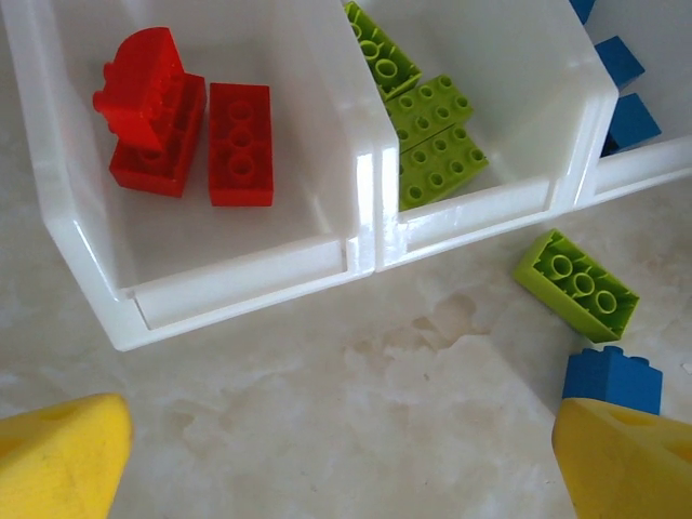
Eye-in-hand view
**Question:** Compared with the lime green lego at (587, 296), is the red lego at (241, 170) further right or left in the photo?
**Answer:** left

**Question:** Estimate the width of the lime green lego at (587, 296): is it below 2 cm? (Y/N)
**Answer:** N

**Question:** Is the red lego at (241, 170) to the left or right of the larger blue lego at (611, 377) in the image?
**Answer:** left

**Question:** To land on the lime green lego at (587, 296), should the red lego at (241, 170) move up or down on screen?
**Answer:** down

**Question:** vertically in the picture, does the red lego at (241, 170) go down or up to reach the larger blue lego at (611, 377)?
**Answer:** down

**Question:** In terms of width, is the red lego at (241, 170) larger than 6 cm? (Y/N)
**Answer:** N

